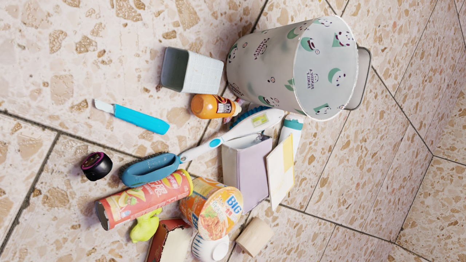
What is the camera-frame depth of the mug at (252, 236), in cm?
111.2
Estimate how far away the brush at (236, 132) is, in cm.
88.7
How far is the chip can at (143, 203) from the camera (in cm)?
77.3
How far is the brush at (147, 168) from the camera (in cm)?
76.1
